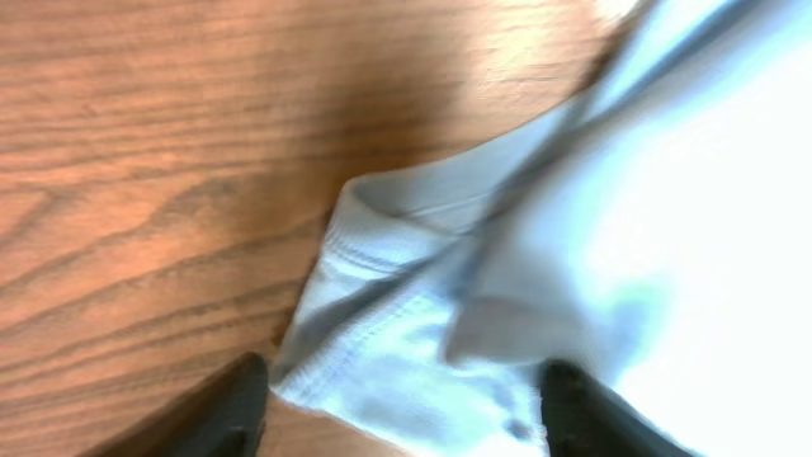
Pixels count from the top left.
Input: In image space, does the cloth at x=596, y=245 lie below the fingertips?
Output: no
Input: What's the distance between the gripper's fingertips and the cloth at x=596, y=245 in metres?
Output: approx. 0.070 m
